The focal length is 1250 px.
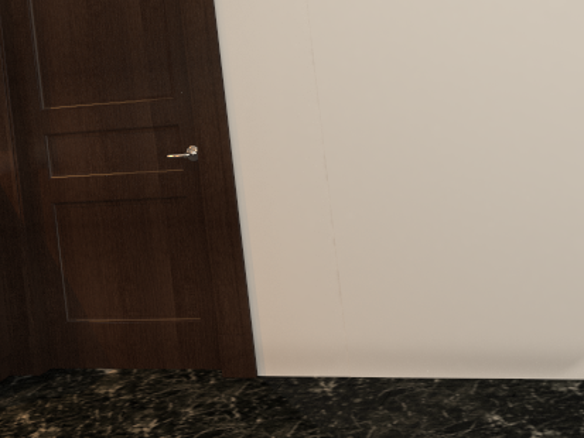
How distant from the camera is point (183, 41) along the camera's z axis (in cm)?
515

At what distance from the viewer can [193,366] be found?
5.44 m

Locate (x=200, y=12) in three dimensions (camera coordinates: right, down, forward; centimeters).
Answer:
(-37, -83, 501)

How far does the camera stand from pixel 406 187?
490 centimetres

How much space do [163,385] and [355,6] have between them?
68.7 inches

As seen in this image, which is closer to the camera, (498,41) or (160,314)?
(498,41)

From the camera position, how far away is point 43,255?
557 cm

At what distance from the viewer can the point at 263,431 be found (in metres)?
4.62

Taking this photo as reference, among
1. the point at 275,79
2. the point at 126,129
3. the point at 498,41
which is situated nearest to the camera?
the point at 498,41

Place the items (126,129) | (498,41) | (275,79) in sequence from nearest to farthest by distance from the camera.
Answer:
(498,41), (275,79), (126,129)

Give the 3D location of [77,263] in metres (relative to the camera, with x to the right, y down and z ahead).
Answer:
(-0.95, 0.20, 5.54)

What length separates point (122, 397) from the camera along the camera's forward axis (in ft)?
16.9

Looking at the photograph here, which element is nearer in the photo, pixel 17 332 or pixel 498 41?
pixel 498 41

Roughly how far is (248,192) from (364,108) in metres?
0.61

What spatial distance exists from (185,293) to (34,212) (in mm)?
777

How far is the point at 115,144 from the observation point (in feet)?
17.6

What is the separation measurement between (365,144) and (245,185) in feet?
1.76

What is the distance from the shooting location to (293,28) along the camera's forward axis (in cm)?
491

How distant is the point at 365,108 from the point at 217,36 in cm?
67

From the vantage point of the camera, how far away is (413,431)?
4488 millimetres

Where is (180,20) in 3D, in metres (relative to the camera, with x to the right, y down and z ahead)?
(-0.46, -0.82, 5.13)

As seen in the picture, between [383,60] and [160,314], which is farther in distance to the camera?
[160,314]

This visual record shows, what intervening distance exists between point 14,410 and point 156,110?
4.38 feet
